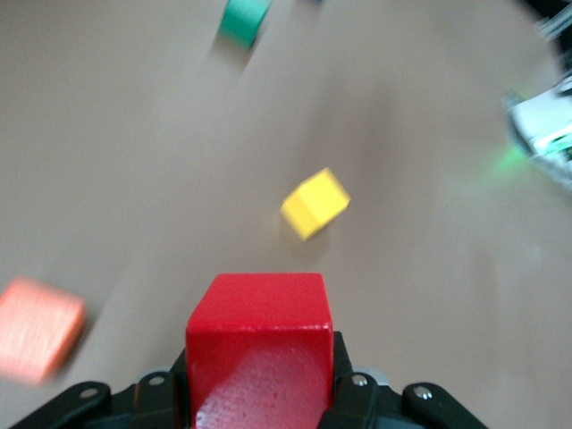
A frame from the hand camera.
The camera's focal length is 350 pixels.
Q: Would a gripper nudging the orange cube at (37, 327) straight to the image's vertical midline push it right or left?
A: right
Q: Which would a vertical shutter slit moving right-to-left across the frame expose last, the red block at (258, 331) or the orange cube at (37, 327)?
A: the orange cube
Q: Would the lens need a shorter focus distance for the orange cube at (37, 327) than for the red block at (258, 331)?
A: no
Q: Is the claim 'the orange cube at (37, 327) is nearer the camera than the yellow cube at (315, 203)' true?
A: yes
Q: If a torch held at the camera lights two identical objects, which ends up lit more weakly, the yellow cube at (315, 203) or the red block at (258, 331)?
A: the yellow cube
